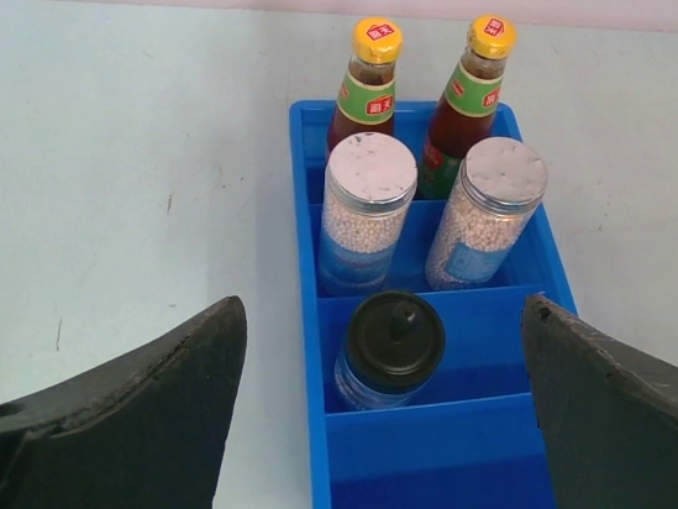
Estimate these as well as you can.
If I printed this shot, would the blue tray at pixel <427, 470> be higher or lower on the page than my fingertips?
Lower.
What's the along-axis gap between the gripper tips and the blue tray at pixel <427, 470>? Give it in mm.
41 millimeters.
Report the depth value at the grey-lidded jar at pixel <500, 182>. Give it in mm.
347 millimeters.
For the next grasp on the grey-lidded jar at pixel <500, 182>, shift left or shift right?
Right.
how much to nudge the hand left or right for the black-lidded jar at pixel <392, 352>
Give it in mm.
Right by 4 millimeters.
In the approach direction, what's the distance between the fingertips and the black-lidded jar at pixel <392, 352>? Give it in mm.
73 millimeters.
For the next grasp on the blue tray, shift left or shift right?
Right.
